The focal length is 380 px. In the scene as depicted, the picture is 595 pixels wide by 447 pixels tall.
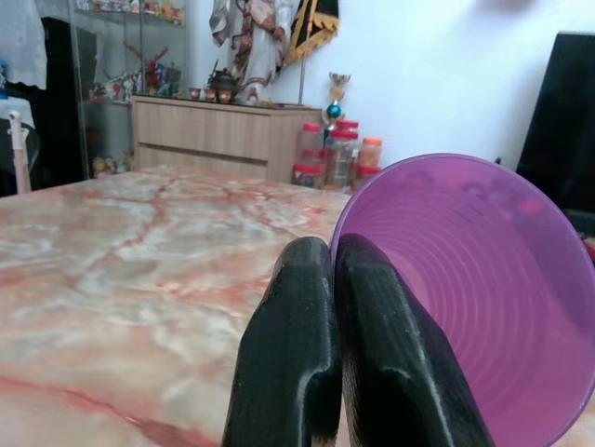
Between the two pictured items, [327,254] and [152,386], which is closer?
[327,254]

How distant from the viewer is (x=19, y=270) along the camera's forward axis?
44.6 cm

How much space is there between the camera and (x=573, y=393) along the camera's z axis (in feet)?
0.299

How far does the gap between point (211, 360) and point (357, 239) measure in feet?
0.930

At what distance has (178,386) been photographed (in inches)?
11.88

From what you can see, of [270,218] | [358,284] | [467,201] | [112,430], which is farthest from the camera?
[270,218]

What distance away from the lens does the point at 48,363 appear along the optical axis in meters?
0.312

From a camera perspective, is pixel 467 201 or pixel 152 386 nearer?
pixel 467 201

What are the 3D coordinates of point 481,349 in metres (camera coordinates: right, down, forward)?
(0.059, 0.040, 0.122)

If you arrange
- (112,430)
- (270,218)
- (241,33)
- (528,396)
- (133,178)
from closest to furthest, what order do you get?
(528,396) < (112,430) < (270,218) < (133,178) < (241,33)

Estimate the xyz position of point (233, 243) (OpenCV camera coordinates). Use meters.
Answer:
(-0.099, 0.030, 0.585)

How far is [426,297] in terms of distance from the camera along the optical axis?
14.4cm

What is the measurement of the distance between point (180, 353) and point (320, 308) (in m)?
0.311

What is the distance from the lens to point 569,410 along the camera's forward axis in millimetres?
89

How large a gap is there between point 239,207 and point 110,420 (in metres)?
0.537

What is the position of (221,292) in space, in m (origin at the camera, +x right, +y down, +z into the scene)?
(-0.089, 0.080, 0.442)

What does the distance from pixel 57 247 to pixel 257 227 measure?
299 mm

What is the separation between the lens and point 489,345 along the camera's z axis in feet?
0.393

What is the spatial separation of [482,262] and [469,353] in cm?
3.1

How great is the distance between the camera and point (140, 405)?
0.281 meters

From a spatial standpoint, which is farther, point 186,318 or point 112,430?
point 186,318

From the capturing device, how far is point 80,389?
29.0cm

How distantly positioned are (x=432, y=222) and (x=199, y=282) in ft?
1.229
